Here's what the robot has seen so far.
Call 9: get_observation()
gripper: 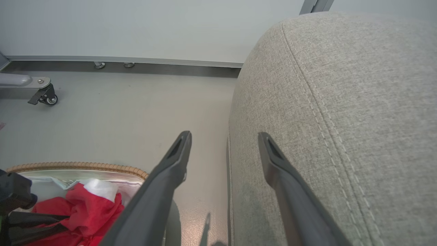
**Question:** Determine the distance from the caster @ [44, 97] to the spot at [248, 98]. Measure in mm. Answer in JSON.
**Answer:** {"answer_mm": 611}

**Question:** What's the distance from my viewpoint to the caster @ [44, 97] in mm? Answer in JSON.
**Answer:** {"answer_mm": 471}

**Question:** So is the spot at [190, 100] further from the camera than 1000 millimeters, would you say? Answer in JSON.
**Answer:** {"answer": false}

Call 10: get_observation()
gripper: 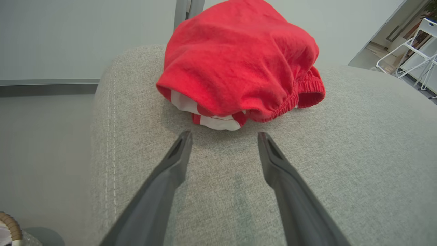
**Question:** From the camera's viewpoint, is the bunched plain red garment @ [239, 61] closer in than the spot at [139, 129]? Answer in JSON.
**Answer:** {"answer": true}

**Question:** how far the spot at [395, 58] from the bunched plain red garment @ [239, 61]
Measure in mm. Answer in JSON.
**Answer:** {"answer_mm": 3999}

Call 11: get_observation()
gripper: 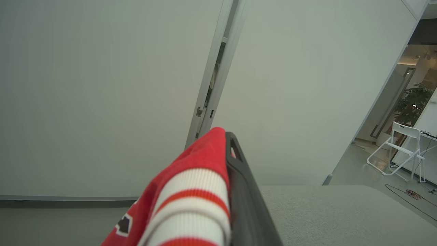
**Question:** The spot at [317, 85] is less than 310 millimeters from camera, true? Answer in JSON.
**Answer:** {"answer": false}

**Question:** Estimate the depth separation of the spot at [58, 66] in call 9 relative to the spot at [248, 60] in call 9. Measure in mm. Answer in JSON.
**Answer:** {"answer_mm": 360}

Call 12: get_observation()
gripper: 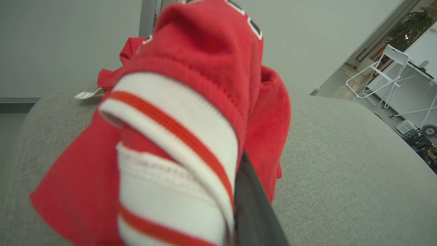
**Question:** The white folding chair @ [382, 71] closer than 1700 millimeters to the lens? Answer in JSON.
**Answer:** {"answer": false}

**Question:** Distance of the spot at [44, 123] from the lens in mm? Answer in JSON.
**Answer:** {"answer_mm": 171}

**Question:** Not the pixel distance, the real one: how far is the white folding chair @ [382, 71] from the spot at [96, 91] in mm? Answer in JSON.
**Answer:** {"answer_mm": 3471}

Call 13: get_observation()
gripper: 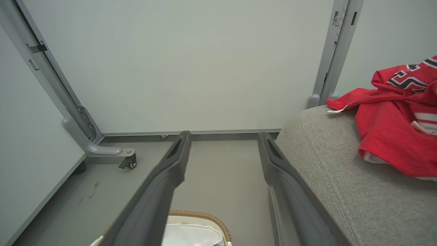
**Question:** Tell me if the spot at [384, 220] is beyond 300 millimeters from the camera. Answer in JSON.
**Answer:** {"answer": false}

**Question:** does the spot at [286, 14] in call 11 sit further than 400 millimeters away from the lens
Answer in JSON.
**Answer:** {"answer": true}

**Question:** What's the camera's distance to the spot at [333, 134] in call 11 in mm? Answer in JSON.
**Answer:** {"answer_mm": 949}

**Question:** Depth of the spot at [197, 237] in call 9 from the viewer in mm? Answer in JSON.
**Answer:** {"answer_mm": 336}

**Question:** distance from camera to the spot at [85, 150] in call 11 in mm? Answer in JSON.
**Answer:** {"answer_mm": 549}

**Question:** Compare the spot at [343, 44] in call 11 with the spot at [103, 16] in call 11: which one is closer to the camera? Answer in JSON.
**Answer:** {"answer": "spot at [103, 16] in call 11"}

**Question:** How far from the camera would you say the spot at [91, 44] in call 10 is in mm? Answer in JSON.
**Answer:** {"answer_mm": 456}

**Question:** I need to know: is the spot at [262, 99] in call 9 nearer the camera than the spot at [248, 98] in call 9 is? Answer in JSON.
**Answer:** {"answer": true}

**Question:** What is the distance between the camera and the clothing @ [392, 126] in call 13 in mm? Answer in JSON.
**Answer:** {"answer_mm": 194}

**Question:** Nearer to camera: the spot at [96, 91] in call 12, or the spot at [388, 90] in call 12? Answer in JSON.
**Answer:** {"answer": "spot at [96, 91] in call 12"}

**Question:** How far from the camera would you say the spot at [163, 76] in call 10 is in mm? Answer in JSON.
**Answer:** {"answer_mm": 130}

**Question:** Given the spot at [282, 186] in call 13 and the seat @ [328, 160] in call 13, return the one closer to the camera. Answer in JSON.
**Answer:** {"answer": "spot at [282, 186] in call 13"}

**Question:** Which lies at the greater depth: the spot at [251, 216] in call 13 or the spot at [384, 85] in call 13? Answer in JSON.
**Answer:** {"answer": "spot at [251, 216] in call 13"}

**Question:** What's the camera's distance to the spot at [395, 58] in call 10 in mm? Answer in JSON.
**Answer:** {"answer_mm": 2626}

